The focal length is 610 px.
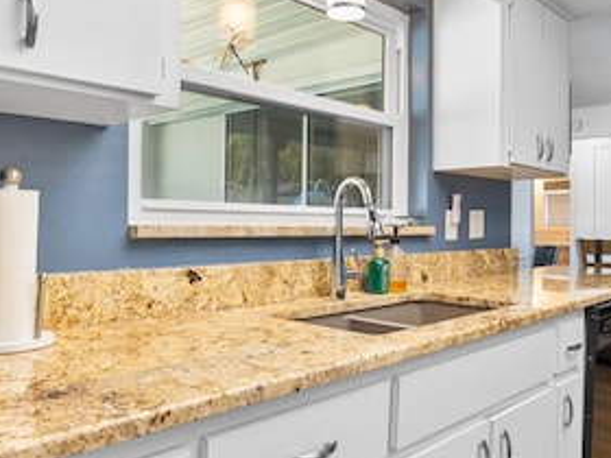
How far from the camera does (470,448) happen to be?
1.42 metres

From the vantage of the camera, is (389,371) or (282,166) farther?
(282,166)

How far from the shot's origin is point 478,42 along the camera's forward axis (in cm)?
244

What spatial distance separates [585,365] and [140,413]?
1.70 metres

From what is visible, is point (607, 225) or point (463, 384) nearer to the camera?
point (463, 384)

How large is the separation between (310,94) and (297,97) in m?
0.09

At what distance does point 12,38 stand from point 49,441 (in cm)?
68

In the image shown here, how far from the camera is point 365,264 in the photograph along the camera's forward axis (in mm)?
2083

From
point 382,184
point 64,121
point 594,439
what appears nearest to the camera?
point 64,121

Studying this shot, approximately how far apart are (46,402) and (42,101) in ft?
2.18

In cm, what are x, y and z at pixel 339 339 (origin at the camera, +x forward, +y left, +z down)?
(126, -7, 23)

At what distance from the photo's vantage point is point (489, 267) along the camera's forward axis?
9.19 ft

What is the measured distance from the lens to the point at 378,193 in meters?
2.51

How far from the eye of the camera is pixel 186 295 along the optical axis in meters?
1.61

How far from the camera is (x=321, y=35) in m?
2.26

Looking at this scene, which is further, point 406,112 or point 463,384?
point 406,112

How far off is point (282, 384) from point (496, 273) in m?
2.13

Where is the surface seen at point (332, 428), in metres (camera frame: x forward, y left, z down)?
(1.07, -0.05, 0.35)

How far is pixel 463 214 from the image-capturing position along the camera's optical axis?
2.74m

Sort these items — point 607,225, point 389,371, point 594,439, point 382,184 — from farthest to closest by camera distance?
point 607,225 > point 382,184 > point 594,439 > point 389,371

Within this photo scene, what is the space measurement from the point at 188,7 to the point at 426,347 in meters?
1.24

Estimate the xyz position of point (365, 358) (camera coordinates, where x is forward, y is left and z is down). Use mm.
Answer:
(1090, -112, 235)

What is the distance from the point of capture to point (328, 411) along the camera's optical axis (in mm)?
1061
